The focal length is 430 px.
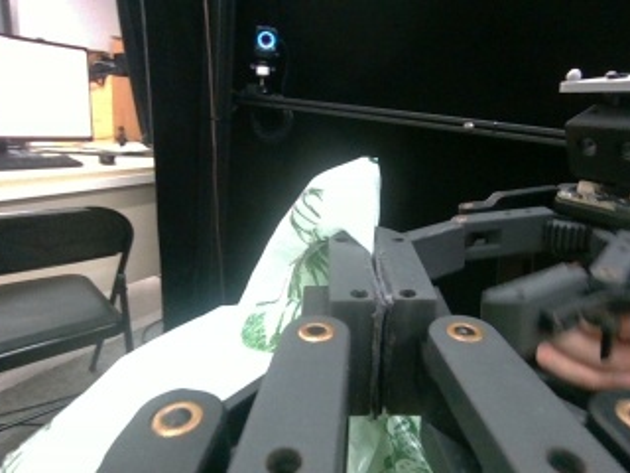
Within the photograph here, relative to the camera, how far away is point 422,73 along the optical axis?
3.868 ft

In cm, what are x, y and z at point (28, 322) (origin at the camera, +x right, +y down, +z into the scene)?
(-76.0, 22.8, 114.6)

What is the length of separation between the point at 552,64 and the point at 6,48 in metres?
1.687

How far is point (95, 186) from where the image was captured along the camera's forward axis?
153.8 centimetres

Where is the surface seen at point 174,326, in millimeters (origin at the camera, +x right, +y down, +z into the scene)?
(-530, 338, 1624)

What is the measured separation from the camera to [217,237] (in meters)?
1.578

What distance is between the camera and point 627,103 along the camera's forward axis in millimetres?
200

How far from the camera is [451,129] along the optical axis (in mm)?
1138

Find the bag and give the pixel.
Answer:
(310, 259)

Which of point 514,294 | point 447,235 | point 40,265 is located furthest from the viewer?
point 40,265

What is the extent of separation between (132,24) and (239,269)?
109.4 centimetres

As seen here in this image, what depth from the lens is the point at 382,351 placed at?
8.3 centimetres

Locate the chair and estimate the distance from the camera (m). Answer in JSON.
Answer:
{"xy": [14, 286], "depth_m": 1.315}

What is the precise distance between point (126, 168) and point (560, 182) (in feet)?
4.764

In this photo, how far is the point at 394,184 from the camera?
1292 mm

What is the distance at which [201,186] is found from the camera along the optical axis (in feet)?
4.954

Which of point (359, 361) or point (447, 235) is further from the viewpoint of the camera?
point (447, 235)

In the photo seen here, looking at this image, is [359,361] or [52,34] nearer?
[359,361]

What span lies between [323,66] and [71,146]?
3.845 feet
